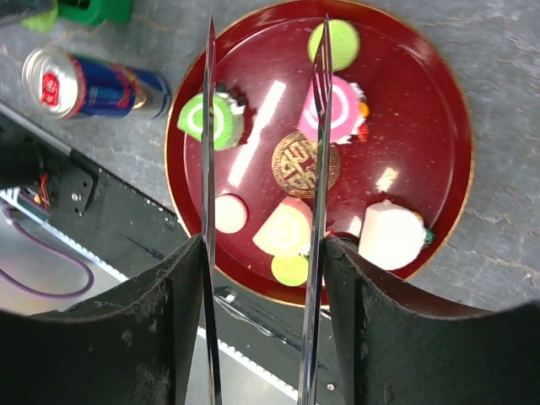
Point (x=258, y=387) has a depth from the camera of 0.428 m.
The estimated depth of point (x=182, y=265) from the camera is 0.108 m.
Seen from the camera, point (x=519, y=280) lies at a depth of 0.321 m.
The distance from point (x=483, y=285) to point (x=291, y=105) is 0.266 m.
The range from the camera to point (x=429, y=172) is 0.316 m.
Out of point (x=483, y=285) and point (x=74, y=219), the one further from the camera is point (x=74, y=219).
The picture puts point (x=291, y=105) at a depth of 0.334 m.
